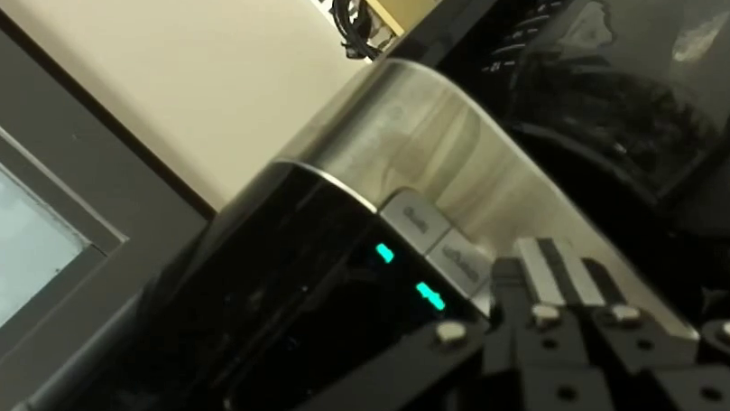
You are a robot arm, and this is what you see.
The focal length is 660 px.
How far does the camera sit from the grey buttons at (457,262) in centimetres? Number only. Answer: 16.8
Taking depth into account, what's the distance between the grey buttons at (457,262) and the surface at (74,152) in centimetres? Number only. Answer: 41.3
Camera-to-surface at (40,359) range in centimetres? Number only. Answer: 49.6
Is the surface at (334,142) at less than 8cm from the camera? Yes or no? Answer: No.
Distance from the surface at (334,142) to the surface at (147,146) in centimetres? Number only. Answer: 38.2
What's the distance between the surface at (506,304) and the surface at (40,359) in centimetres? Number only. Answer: 45.2
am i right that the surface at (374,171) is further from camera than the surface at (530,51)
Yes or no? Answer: No.
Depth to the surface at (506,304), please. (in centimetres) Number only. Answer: 13.8
